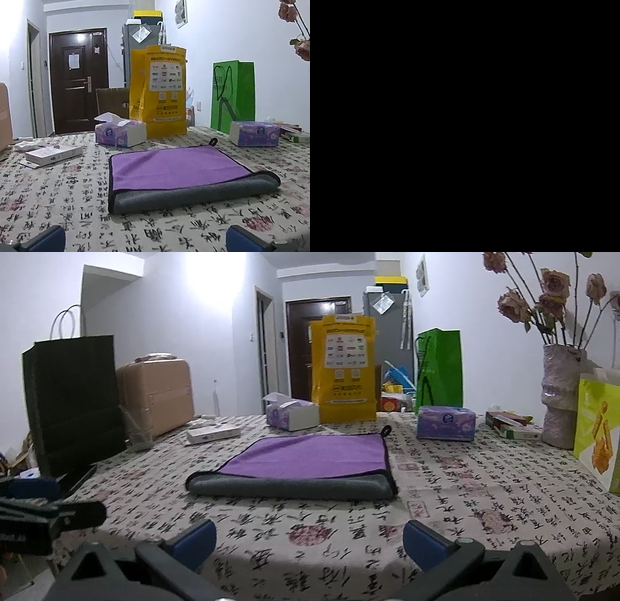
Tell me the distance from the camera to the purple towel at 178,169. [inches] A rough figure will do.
about 20 in
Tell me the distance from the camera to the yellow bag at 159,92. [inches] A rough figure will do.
about 31 in
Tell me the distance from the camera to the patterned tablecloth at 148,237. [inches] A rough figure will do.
about 11 in
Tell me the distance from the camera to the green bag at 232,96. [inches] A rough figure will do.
about 34 in
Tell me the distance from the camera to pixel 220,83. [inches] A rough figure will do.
about 37 in
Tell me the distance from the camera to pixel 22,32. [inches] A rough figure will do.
about 120 in
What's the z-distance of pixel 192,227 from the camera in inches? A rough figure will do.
about 12 in
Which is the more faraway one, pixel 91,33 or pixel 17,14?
pixel 91,33
